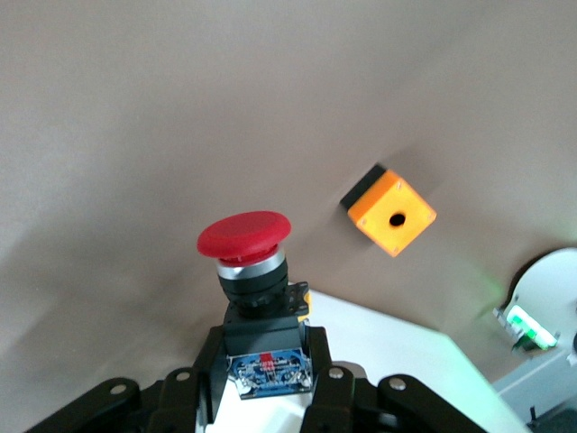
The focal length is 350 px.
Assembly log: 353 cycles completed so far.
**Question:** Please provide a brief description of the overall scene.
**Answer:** A black gripper holds a red mushroom-shaped push button with a dark body, and a blue circuit board is visible beneath it. A yellow-orange box with a black base and a round hole rests on a plain greyish-beige surface. A bright white area lies behind the gripper, and a device with a glowing green light is partly visible at the right.

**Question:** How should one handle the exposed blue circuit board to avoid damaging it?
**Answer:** It should be held by its edges, without touching the electronic components.

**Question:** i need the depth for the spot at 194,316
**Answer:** About 50.0 cm.

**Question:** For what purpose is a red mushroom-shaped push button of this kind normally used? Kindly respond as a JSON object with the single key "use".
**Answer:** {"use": "stopping a machine quickly in an emergency"}

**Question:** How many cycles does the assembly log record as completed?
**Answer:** The assembly log records 353 completed cycles.

